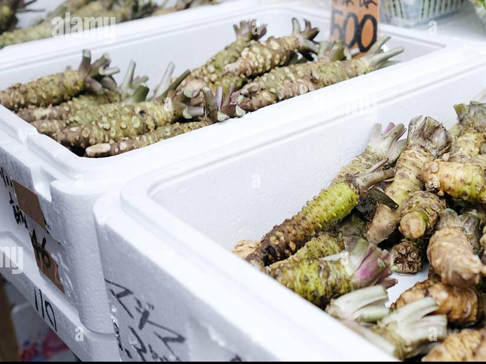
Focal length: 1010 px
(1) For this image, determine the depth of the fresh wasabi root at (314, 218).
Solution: 29.2in
